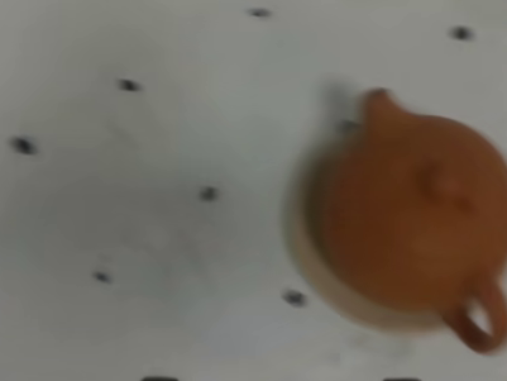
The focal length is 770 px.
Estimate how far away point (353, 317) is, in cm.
36.3
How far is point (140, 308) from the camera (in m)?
0.368
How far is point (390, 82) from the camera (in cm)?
39.8
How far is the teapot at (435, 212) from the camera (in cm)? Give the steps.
Physical span: about 8.7 cm
Edges: (390, 307), (475, 131)
Span in pixels = sqrt((475 - 390)^2 + (307 - 131)^2) = 195 px
Distance from the camera = focal length * physical span / span in pixels = 770 * 8.7 / 195 = 34.4 cm
